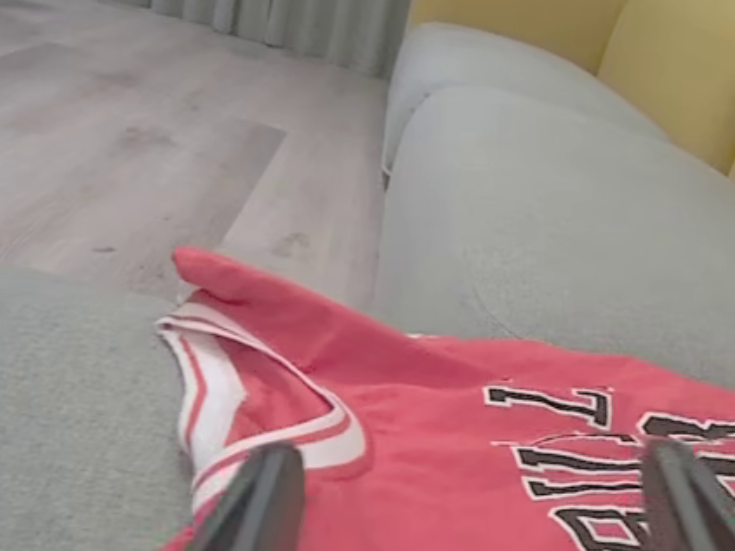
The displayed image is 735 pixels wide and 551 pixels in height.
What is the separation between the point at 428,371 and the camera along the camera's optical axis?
373 mm

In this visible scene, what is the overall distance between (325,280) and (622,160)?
560mm

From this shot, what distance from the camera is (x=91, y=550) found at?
23.2 centimetres

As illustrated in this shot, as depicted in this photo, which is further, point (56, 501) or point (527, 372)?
point (527, 372)

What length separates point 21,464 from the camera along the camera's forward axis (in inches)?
10.40

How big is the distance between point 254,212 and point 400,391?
1.384 meters

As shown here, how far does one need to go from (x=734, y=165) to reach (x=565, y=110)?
39.1 centimetres

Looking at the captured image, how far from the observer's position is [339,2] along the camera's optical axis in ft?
11.752

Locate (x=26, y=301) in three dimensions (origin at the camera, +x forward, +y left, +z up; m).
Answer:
(0.389, 0.147, -0.013)

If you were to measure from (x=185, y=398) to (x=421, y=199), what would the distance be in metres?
0.699

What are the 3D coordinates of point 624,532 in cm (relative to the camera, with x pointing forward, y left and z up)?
(27.3, -8.7, -8.7)

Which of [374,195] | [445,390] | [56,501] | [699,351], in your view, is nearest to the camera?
[56,501]

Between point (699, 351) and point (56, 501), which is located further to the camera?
point (699, 351)

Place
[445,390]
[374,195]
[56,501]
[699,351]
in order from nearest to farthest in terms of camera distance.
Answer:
[56,501] < [445,390] < [699,351] < [374,195]

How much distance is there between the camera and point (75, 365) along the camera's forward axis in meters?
0.334

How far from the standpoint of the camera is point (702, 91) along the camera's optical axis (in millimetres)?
1781

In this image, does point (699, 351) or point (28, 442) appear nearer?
point (28, 442)

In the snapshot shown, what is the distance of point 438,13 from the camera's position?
9.097ft

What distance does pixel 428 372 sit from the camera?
1.224ft

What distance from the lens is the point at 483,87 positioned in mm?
1570

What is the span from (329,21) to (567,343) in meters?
3.218

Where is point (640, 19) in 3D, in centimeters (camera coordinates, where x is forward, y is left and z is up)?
(244.0, -76.8, 71.7)

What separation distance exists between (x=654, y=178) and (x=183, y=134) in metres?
1.289
